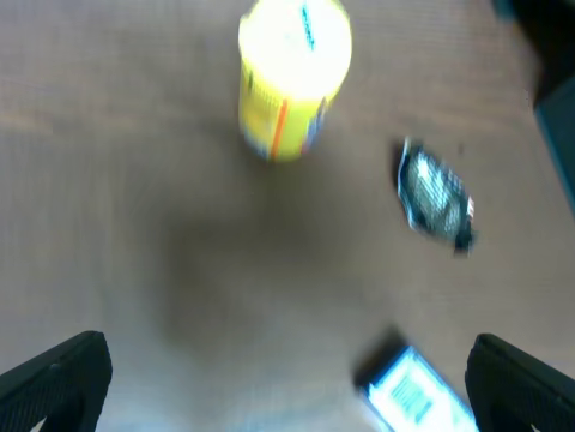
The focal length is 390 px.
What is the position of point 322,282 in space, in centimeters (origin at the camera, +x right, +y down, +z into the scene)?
(2.2, 4.2, 24.7)

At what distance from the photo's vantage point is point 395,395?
21.2 cm

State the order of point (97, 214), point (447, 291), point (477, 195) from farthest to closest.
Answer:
point (477, 195) → point (447, 291) → point (97, 214)

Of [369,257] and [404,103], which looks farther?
[404,103]

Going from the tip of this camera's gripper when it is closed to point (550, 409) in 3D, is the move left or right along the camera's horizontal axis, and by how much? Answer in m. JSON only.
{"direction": "right", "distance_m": 0.046}

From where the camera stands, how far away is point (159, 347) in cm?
22.1

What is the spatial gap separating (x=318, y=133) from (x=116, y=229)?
0.489 feet

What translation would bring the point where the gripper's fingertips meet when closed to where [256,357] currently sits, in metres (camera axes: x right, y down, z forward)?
(-0.017, 0.049, 0.133)

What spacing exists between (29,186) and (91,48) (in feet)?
0.35

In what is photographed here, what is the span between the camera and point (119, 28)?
280mm

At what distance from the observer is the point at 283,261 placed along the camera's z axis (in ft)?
0.81

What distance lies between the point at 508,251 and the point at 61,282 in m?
0.29

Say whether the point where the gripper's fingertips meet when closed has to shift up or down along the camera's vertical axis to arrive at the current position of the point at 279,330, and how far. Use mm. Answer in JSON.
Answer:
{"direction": "down", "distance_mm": 35}

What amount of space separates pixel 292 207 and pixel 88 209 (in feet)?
0.42

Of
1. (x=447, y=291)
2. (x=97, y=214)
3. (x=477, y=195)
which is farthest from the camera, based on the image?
(x=477, y=195)

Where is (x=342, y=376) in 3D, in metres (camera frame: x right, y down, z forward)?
(0.033, 0.096, 0.232)

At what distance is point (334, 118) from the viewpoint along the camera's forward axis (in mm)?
285

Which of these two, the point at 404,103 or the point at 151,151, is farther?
the point at 404,103

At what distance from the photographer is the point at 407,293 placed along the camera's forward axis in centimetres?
25.4

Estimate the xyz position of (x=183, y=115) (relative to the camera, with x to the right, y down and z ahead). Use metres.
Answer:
(-0.071, -0.069, 0.267)

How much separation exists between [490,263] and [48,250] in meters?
0.29

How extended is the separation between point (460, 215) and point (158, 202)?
19.4 cm

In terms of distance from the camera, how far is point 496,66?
32.6 centimetres

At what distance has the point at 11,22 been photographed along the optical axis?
269mm

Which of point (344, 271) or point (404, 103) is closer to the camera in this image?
point (344, 271)

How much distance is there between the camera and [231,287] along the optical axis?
0.779ft

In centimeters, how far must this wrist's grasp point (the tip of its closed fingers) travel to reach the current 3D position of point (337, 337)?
15.2
